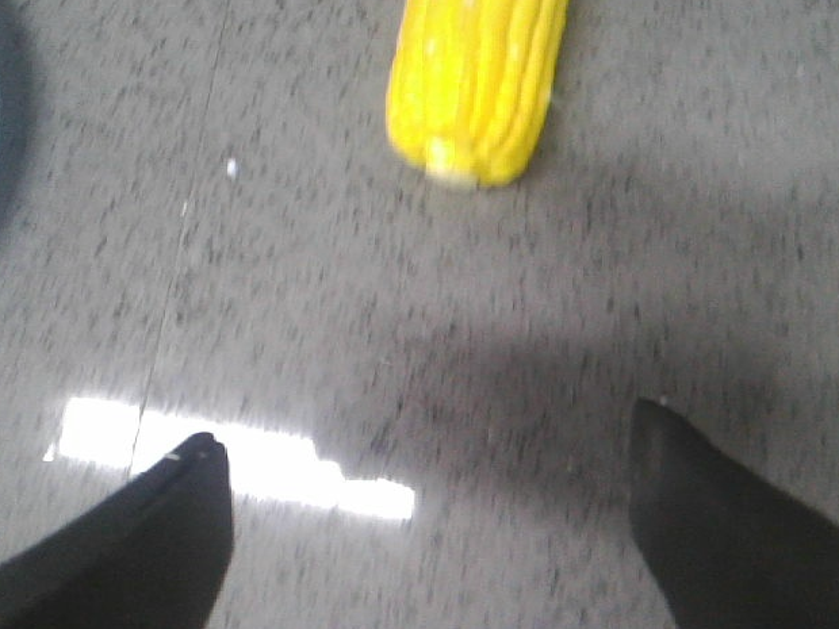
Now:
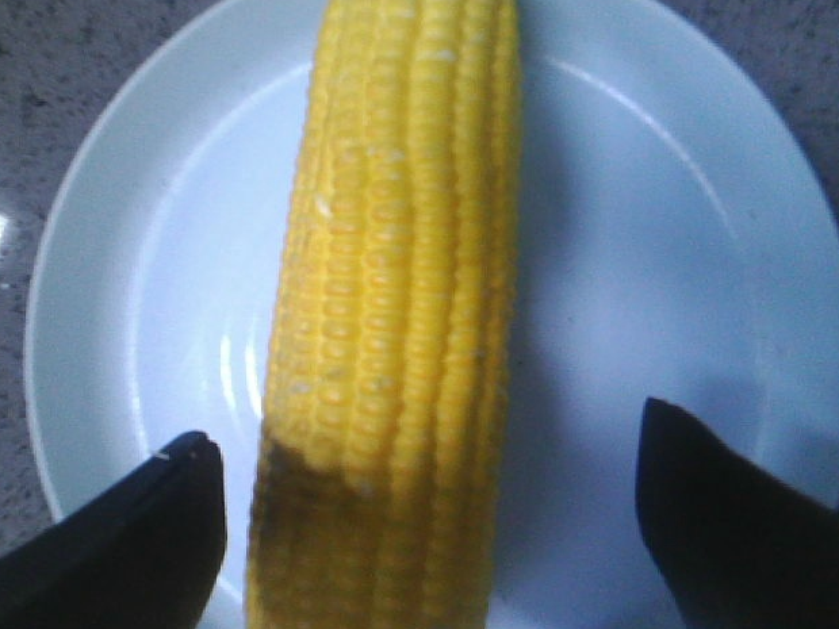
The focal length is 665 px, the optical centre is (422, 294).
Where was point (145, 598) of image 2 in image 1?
on the gripper
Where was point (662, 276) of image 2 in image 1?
out of view
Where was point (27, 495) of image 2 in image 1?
out of view
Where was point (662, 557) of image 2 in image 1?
on the gripper
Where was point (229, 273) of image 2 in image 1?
out of view
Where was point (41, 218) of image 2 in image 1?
out of view
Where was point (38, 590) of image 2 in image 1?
on the gripper
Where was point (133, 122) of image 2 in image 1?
out of view
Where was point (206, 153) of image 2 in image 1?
out of view
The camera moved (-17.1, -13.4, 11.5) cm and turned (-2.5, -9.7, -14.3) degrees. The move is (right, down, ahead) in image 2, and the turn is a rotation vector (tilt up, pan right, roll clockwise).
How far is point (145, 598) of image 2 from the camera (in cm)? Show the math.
Match in image 1: it moves with the camera, so can't triangulate
Depth ≈ 8.8 cm
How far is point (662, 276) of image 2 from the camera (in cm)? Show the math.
Match in image 1: out of view, so can't triangulate
Depth ≈ 15.3 cm
